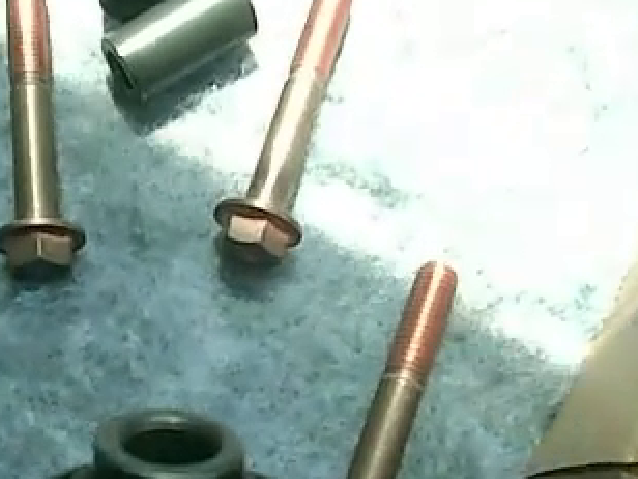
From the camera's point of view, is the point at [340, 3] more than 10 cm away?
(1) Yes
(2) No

1

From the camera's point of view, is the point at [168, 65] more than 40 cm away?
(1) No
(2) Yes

1

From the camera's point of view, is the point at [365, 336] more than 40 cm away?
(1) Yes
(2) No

2

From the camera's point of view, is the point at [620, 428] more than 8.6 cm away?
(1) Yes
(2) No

1

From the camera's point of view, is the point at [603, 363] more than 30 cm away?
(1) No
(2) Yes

1

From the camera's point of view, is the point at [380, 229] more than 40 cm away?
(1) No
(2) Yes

1

